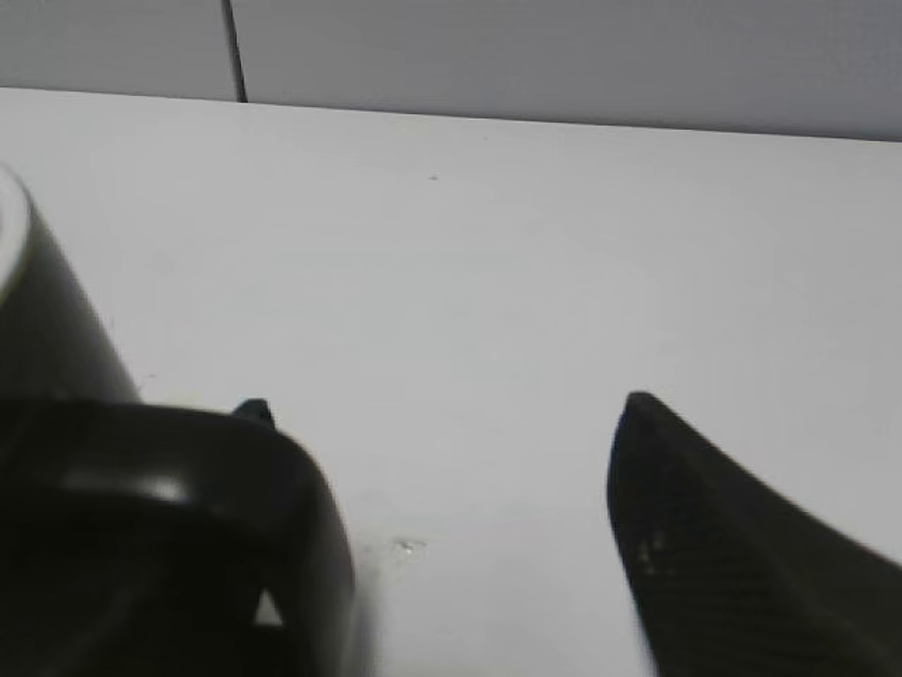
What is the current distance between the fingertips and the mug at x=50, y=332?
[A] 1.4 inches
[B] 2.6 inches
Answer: B
